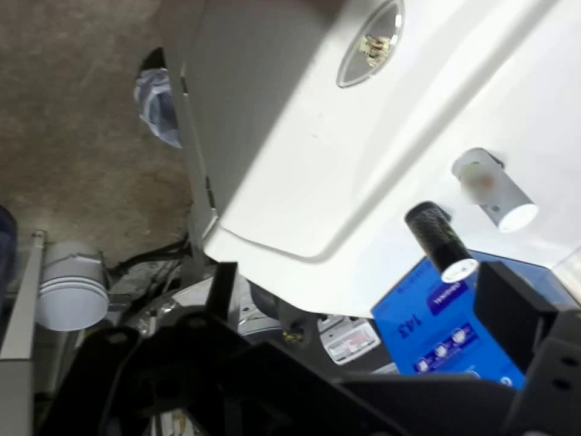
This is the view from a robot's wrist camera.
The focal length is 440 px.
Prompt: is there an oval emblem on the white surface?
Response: Yes, there's an oval emblem near the top of the white surface.

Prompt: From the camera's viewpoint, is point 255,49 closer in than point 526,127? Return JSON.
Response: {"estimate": false}

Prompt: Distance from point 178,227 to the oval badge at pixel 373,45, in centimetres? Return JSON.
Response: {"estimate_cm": 144.3}

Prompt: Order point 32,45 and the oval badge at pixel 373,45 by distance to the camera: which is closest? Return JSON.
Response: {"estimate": "oval badge at pixel 373,45"}

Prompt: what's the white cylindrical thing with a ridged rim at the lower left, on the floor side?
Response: A white bucket

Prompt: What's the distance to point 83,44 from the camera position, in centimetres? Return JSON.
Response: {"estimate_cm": 117.0}

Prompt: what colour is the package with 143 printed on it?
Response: Blue

